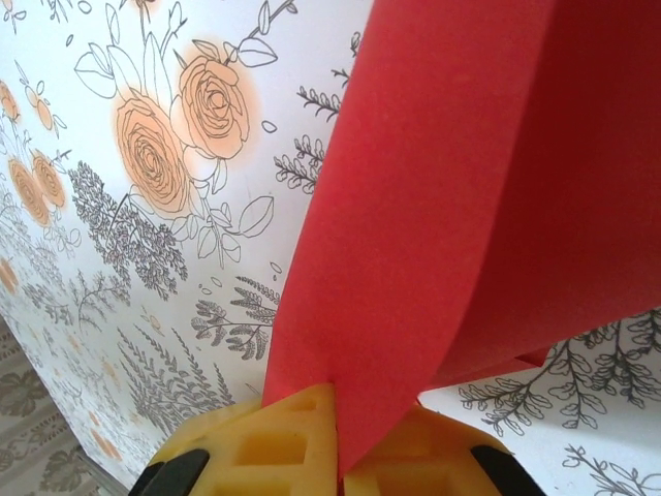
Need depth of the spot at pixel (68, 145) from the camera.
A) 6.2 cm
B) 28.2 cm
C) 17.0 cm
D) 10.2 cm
C)
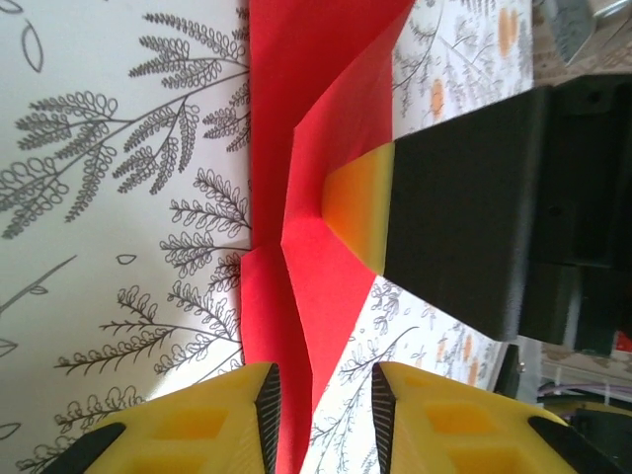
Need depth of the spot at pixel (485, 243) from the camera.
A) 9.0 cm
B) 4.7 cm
A)
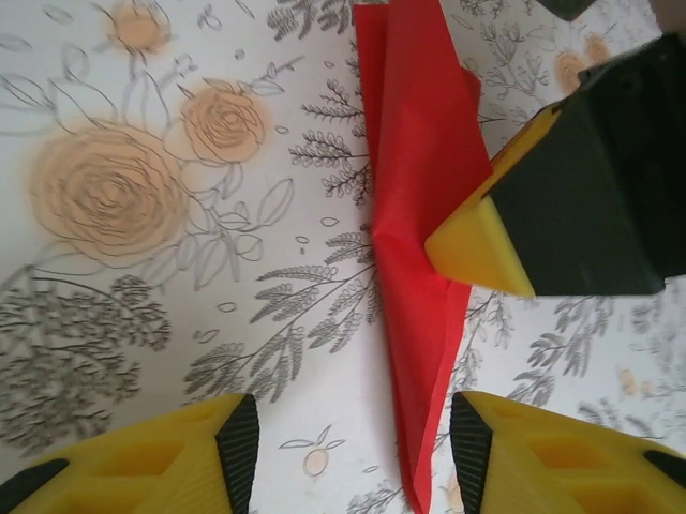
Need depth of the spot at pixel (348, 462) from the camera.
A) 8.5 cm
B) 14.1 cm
B)
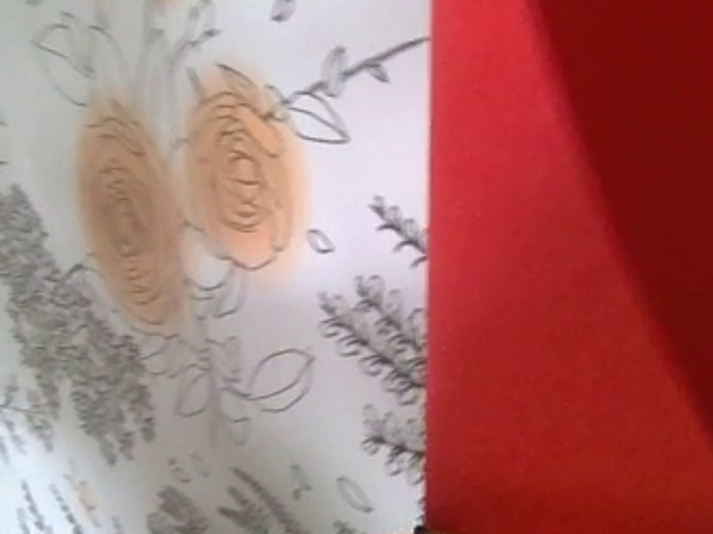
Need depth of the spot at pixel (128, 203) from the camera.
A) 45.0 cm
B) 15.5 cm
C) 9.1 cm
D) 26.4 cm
B)
